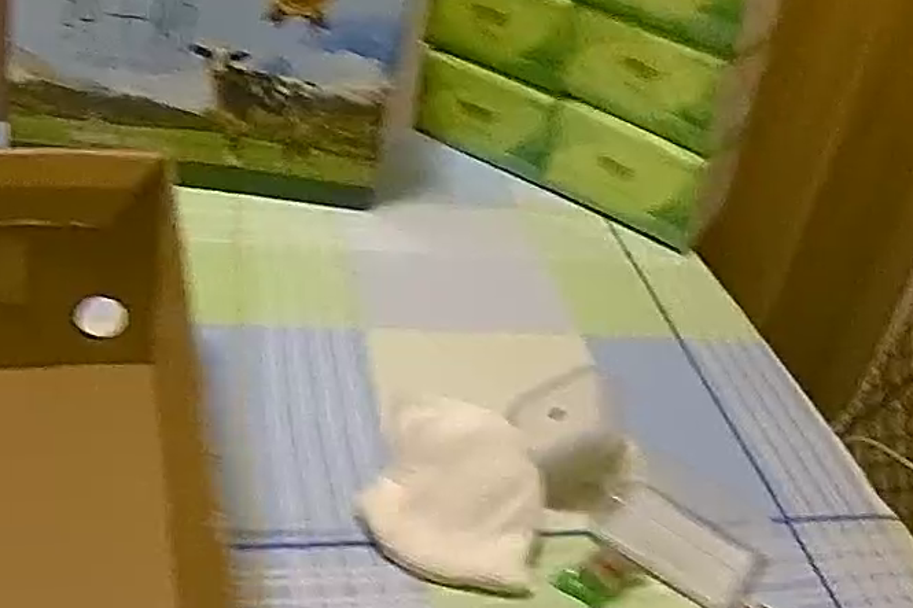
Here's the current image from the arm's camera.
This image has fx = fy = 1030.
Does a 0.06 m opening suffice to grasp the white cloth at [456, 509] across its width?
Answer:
no
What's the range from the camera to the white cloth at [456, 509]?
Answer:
0.473 m
